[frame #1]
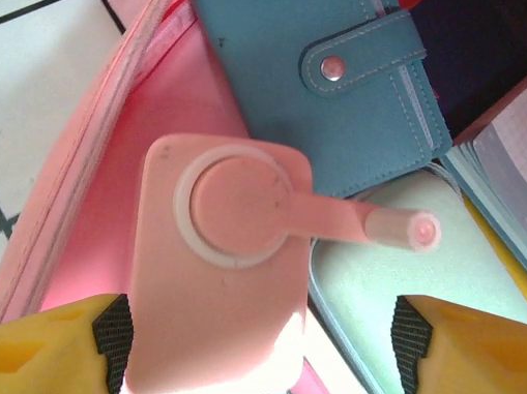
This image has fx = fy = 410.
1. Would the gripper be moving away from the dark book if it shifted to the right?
No.
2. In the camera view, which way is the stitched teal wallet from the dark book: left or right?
left
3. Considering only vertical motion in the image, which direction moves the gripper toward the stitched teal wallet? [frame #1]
up
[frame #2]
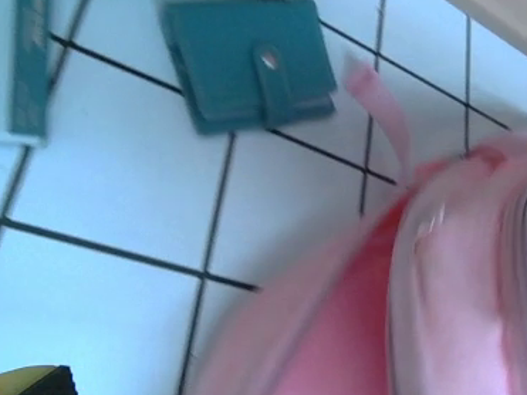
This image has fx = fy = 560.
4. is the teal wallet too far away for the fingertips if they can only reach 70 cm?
No.
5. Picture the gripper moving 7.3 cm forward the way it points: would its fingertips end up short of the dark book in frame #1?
Yes.
